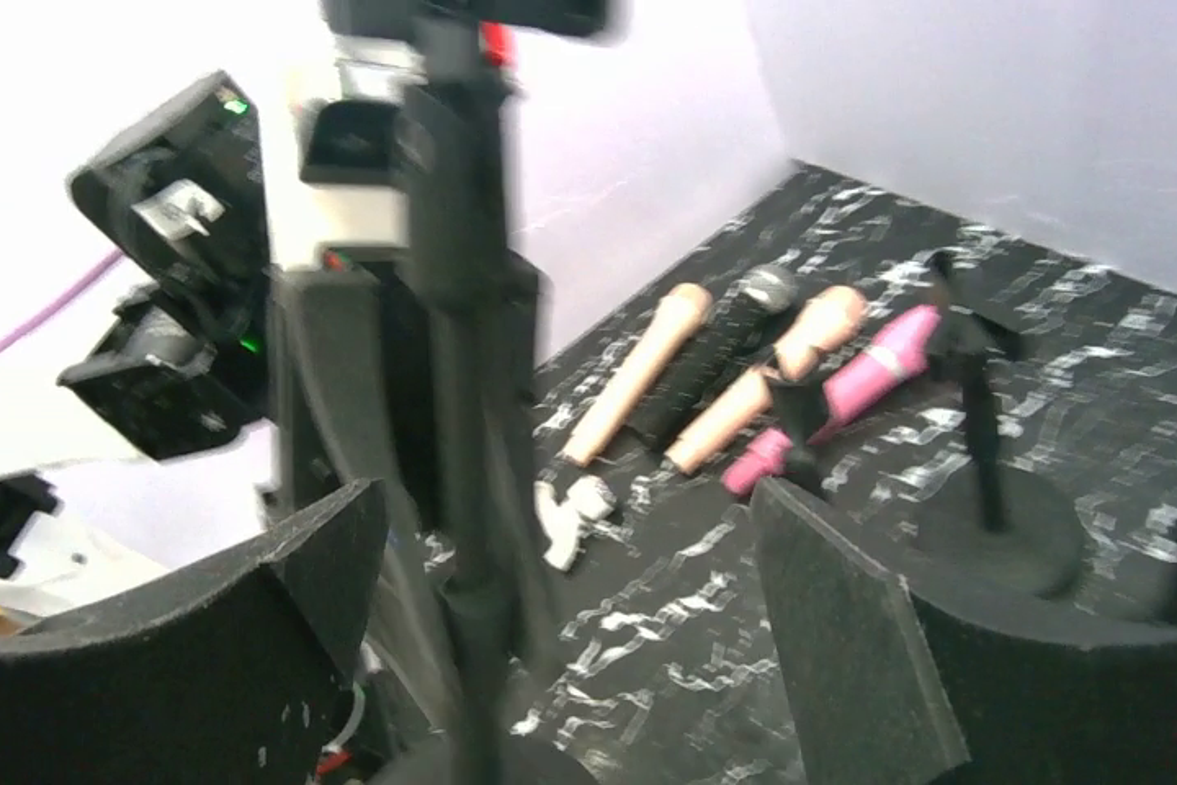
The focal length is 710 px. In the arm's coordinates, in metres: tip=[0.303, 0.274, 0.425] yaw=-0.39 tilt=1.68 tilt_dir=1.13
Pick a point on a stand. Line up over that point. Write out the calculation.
Stand: at (1017, 547)
Spot straight below the gripper: below the image
Gap right in the image ≈ 0.152 m
Gap up in the image ≈ 0.177 m
Image right, in the arm's axes = (cos(yaw), sin(yaw)) = (cos(-0.39), sin(-0.39)) = (0.925, -0.380)
Image up, in the arm's axes = (-sin(yaw), cos(yaw)) = (0.380, 0.925)
Move = gap right × image right + gap up × image up = 0.152 × (0.925, -0.380) + 0.177 × (0.380, 0.925) = (0.208, 0.106) m
Target = tip + move = (0.303, 0.274) + (0.208, 0.106) = (0.511, 0.380) m
Distance to move = √(0.208² + 0.106²) = 0.233 m
Already lined up (within 0.02 m)? 0.233 ≥ 0.02, so no
